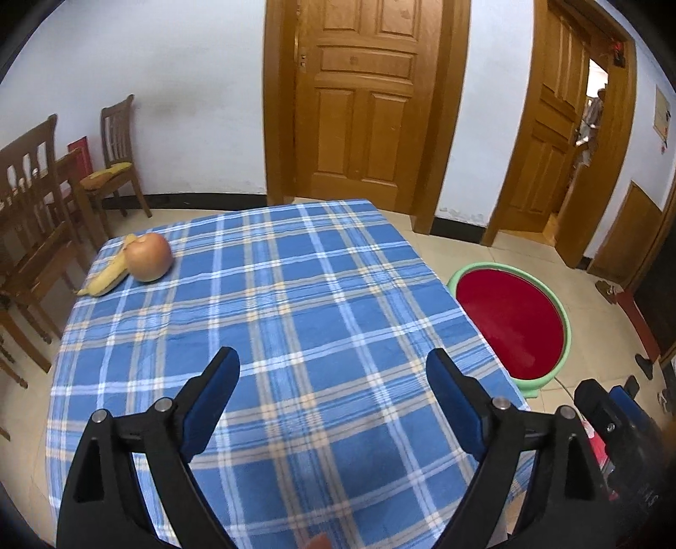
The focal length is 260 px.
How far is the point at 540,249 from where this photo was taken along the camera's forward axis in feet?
4.915

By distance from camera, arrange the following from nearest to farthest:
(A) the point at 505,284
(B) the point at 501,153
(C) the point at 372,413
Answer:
(C) the point at 372,413 → (A) the point at 505,284 → (B) the point at 501,153

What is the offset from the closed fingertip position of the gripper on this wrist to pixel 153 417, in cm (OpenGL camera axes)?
(-5.7, -0.9, 7.2)

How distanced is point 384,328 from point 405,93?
1.405 m

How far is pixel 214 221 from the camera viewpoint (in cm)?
42.4

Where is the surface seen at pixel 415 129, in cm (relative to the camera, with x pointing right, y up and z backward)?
(45.7, 86.0, -124.9)

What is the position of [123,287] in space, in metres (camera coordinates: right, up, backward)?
(-0.316, -0.011, -0.293)

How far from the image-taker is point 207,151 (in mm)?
1275

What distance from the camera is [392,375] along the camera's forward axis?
239mm

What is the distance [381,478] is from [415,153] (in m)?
1.552

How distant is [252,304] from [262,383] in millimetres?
103

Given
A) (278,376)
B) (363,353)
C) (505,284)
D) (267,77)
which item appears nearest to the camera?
(278,376)

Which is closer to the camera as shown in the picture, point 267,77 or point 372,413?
point 372,413

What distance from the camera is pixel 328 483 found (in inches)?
6.32

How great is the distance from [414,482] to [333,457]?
0.241ft

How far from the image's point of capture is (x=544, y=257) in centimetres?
143.7

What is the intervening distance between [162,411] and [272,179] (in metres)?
1.478

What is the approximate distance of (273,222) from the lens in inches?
16.85

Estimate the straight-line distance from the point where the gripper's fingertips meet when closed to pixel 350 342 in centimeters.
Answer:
14.0

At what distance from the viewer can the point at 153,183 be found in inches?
56.44

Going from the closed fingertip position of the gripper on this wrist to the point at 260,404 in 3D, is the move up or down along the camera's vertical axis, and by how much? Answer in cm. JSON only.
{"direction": "down", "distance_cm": 7.8}

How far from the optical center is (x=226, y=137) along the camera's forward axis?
3.991 ft

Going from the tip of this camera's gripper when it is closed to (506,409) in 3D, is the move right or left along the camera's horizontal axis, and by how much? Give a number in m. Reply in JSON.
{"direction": "right", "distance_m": 0.055}

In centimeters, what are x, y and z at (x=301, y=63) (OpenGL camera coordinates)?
(-18.7, 123.2, -108.4)

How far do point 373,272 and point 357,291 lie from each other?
0.146 ft

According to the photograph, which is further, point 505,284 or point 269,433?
point 505,284
